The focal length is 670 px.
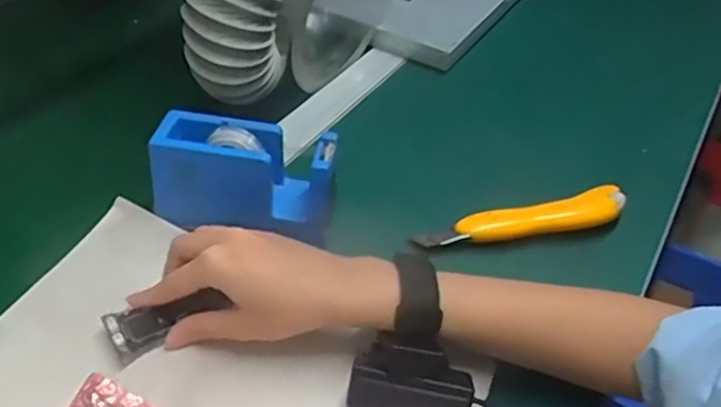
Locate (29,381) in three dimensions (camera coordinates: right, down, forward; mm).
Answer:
(-198, 106, 402)

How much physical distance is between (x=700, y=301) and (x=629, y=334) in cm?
102.7

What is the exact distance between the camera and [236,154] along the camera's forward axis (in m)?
0.47

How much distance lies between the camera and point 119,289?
446 mm

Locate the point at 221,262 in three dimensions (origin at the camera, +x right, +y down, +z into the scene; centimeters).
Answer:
(-8.2, 3.5, 39.8)

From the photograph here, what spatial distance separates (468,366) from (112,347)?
22.3 centimetres

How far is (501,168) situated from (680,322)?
1442 millimetres

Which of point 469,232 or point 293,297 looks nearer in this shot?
point 293,297

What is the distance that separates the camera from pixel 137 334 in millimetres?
437

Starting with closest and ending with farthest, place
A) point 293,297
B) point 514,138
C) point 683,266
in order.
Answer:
point 293,297
point 683,266
point 514,138

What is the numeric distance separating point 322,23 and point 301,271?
0.36 m

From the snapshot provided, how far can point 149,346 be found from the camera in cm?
42.6

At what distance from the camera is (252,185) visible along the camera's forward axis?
48.2 cm

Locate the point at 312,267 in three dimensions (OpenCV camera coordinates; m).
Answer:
(-0.028, 0.038, 0.403)

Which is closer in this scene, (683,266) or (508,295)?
(508,295)

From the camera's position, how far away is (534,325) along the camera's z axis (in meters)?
0.40

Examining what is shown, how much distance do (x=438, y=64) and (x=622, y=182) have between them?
4.635 feet

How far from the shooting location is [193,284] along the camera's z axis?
411 millimetres

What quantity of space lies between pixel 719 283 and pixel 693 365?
40.39 inches

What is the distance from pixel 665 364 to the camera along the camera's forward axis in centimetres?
36.2

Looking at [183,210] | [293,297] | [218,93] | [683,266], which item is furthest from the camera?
[683,266]

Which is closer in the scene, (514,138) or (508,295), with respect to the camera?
(508,295)

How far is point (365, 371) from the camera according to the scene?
0.38 meters
